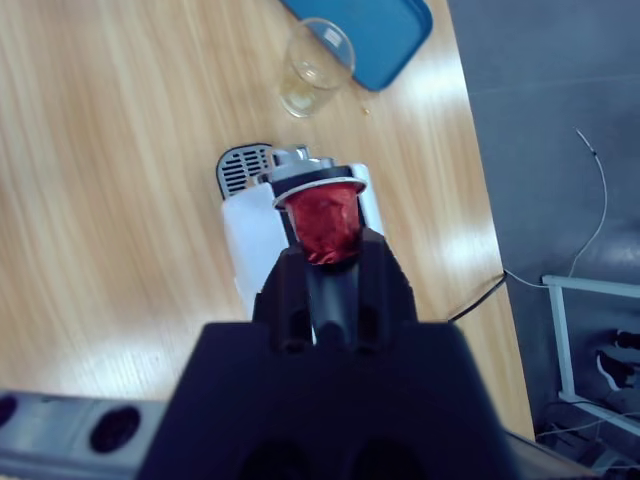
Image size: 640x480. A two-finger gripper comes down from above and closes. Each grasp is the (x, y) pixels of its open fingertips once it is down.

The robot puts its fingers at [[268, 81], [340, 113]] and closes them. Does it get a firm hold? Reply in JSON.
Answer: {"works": false, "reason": "slips"}

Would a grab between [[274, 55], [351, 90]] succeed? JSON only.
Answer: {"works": true}

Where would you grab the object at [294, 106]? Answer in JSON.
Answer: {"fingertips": [[278, 39], [348, 92]]}

